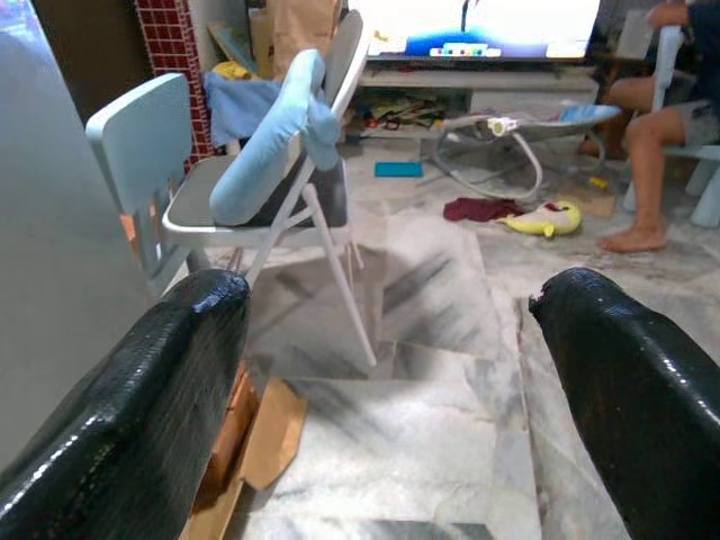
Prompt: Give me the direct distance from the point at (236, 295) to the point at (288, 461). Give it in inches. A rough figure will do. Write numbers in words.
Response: Thirty-six inches

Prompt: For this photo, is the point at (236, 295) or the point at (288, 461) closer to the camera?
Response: The point at (236, 295)

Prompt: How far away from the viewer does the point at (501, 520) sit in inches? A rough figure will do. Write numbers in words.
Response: Thirty-three inches

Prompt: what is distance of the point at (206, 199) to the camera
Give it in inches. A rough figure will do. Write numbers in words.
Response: Thirty-eight inches

